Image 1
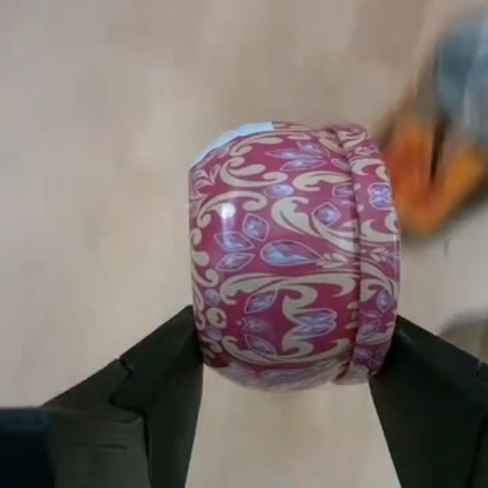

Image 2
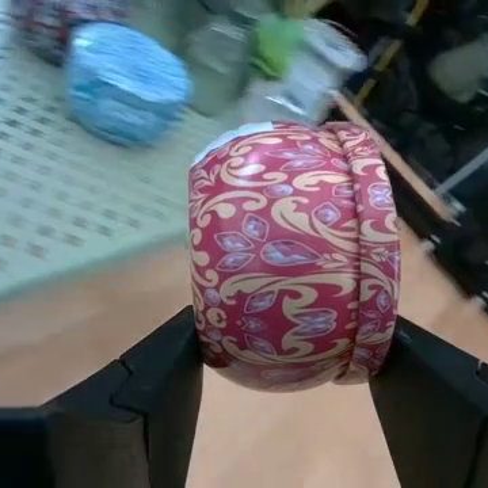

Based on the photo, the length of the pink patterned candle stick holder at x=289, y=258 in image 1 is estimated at 5.6 centimetres.
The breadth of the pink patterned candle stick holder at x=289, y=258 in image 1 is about 3.9 centimetres.
